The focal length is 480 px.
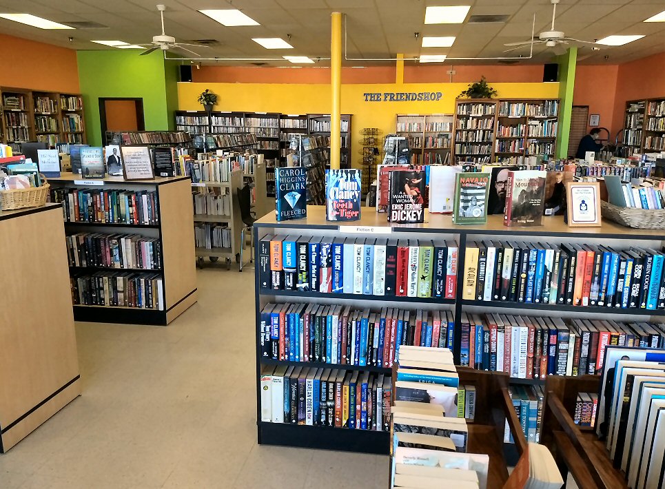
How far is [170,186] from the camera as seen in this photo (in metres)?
4.52

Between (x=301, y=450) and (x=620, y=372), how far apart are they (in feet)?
6.40

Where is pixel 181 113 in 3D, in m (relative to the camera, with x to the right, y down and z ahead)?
(-3.91, -3.39, 12.52)

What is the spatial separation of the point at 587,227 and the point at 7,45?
11.4 m

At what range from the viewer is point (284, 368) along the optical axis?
281 centimetres

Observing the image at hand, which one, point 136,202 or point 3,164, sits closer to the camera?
point 3,164

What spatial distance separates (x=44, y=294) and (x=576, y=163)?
817 cm

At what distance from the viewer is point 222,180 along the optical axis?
6426 millimetres

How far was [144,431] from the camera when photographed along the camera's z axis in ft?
9.66

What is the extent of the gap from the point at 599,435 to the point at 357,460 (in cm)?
159

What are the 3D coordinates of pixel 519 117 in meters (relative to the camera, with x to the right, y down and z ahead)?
(4.45, -3.03, 11.51)

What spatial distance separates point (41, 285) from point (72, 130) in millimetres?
9922

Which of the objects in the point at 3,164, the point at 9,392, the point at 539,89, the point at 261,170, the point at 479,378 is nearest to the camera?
the point at 479,378

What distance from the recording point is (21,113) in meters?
9.90

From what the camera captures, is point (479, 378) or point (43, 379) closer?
point (479, 378)

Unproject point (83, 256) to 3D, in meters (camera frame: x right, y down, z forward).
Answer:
(-2.34, 0.11, 4.54)

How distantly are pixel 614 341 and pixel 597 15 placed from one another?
7.14 m

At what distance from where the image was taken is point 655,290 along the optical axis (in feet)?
7.58

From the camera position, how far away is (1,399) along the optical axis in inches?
105

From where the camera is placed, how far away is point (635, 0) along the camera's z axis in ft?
21.8

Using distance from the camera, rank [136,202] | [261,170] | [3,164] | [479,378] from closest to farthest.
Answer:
[479,378] → [3,164] → [136,202] → [261,170]

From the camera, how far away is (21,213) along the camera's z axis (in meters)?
2.82

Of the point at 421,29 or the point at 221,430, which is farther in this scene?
the point at 421,29
